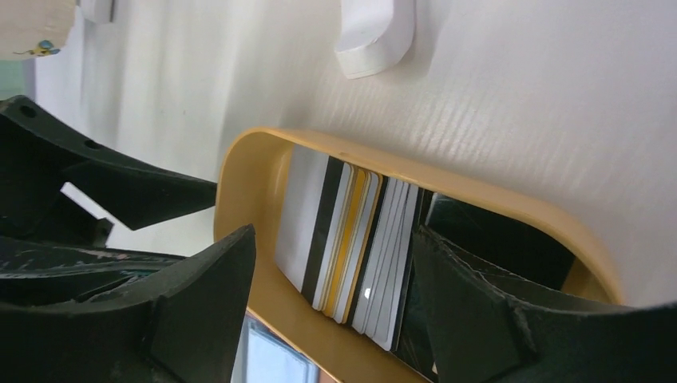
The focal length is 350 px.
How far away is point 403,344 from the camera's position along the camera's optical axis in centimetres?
16.1

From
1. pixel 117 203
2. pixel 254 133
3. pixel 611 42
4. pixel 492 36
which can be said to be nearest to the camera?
pixel 611 42

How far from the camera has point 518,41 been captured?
5.30 inches

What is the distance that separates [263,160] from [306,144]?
55 mm

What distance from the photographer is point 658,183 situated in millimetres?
114

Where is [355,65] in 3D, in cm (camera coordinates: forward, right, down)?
(15.1, 0.8, -5.6)

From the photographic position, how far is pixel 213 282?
9.7cm

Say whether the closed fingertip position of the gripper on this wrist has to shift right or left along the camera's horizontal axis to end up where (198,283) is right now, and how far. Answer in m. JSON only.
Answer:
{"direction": "left", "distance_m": 0.034}

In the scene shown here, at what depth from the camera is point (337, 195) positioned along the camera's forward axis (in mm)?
177

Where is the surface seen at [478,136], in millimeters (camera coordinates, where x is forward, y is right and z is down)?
(148, 61, -24)

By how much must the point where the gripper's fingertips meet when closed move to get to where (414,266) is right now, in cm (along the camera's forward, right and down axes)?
(0.3, 3.6, 1.6)

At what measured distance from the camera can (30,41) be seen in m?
0.354

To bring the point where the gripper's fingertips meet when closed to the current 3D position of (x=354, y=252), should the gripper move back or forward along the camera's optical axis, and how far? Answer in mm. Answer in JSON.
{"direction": "forward", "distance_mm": 23}

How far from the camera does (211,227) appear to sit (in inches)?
11.26

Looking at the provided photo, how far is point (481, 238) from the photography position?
0.442ft

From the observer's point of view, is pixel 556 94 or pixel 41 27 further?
pixel 41 27

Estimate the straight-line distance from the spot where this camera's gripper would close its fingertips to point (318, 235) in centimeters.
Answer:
4.0

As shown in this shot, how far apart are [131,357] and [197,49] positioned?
26.7 centimetres

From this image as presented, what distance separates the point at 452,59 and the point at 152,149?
300 millimetres

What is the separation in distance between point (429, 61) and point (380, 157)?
0.164 feet

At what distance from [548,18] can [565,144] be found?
0.155 ft

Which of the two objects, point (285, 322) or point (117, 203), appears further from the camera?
point (117, 203)

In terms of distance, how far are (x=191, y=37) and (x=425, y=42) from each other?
0.674ft

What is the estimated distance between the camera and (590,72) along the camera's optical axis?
0.122 m

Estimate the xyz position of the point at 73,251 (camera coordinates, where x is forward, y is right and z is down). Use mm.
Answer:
(158, -122, 27)

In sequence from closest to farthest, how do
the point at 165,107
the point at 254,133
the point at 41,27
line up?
the point at 254,133 < the point at 165,107 < the point at 41,27

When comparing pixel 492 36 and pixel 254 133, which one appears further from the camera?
pixel 254 133
